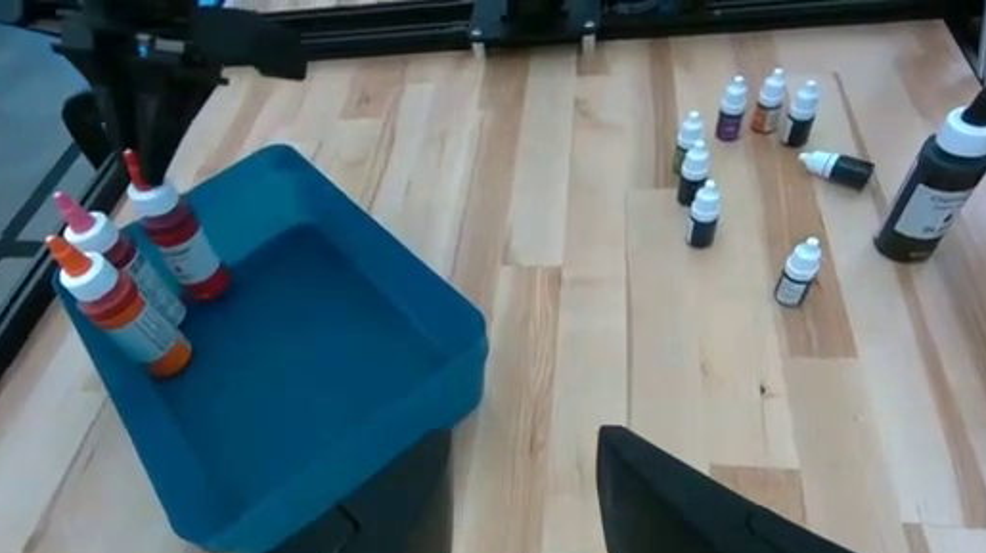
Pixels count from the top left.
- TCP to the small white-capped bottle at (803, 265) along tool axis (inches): 10
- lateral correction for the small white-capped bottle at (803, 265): right
